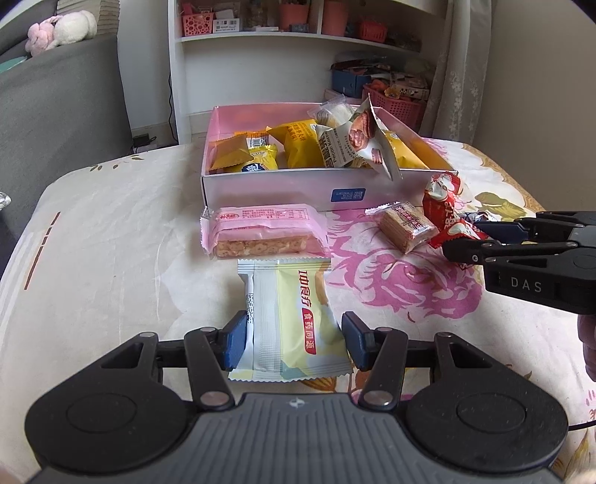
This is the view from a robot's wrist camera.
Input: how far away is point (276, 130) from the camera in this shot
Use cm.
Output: Depth: 31.0cm.
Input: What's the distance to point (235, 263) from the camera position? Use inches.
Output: Roughly 8.3in.
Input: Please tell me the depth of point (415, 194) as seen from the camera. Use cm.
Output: Its depth is about 25.6cm.
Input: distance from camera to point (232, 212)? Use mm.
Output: About 212mm from the camera.
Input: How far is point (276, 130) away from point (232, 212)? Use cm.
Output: Roughly 15.4cm.
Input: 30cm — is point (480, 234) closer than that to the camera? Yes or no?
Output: Yes.
